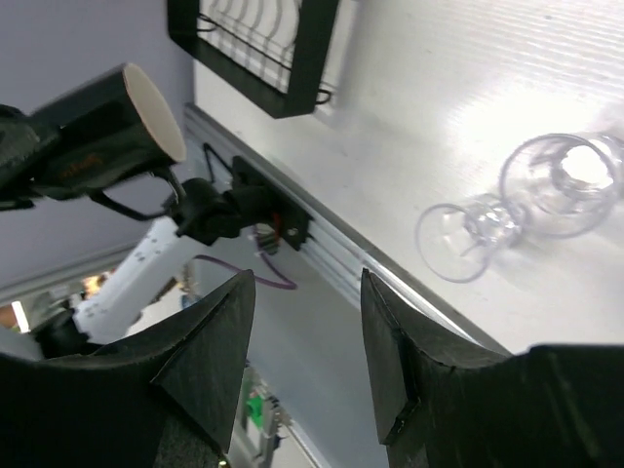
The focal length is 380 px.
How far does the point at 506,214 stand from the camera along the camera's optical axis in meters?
0.323

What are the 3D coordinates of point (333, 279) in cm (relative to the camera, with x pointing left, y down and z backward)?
(-2.1, 6.6, -53.9)

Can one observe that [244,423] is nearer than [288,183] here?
No

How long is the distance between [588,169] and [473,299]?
0.159 m

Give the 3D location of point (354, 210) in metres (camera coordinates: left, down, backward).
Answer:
(-0.043, -0.027, -0.469)

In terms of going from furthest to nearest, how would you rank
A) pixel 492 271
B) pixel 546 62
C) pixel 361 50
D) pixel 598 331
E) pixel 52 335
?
1. pixel 52 335
2. pixel 361 50
3. pixel 492 271
4. pixel 598 331
5. pixel 546 62

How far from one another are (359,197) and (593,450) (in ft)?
1.420

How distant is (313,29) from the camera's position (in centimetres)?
36.3

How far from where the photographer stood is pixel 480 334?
38.2 centimetres

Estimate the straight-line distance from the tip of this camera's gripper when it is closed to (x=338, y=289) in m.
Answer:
0.395

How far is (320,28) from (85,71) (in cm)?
45.0

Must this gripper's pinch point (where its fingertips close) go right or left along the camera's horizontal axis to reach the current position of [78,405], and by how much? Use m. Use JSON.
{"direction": "left", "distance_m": 0.025}

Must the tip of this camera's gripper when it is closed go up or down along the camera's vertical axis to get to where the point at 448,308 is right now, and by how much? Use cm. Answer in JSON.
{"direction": "down", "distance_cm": 6.2}

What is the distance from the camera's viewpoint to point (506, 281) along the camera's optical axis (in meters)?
0.343

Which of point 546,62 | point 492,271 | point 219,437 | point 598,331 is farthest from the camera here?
point 492,271

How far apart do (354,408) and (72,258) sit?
614 millimetres

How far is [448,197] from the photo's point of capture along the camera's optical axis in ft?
1.195

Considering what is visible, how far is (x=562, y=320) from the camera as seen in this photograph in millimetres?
314

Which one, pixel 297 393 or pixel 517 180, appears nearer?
pixel 517 180

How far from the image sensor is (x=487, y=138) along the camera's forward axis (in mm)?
318

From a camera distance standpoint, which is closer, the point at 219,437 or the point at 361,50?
the point at 219,437

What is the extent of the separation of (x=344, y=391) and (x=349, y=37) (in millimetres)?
503

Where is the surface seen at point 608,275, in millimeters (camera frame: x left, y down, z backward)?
(-213, 32, -278)

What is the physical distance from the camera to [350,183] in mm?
460

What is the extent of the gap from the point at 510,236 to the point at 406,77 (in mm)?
174

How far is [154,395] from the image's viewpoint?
6.2 cm

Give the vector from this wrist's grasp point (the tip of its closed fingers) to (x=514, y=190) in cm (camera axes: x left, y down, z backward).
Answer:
(-16.6, -5.3, -16.3)
